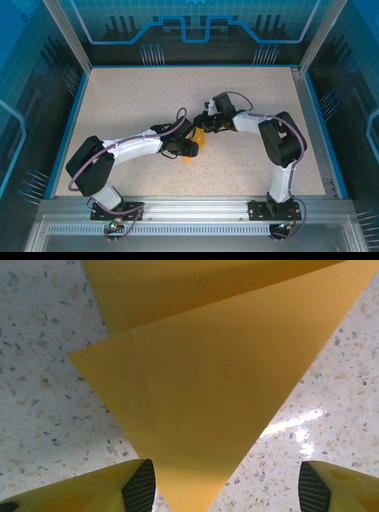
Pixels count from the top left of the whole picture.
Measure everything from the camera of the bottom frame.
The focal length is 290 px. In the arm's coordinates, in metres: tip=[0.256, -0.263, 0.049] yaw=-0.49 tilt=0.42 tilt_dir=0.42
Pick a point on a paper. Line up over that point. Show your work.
Paper: pixel (208, 377)
Going straight down, the gripper lands at: (207, 440)
Offset right in the picture ≈ 0.001 m
Offset up in the picture ≈ 0.026 m
Picture right, in the arm's axes = (cos(yaw), sin(yaw)) = (cos(-0.49), sin(-0.49)) = (0.882, -0.471)
Picture up, in the arm's axes = (-sin(yaw), cos(yaw)) = (0.471, 0.882)
Move = offset right * picture right + offset up * picture up = 0.001 * (0.882, -0.471) + 0.026 * (0.471, 0.882) = (0.013, 0.022) m
New position = tip + move = (0.256, -0.263) + (0.013, 0.022) = (0.269, -0.241) m
Length of the move = sqrt(0.013^2 + 0.022^2) = 0.026 m
Already lined up (within 0.02 m)? 0.026 >= 0.02, so no
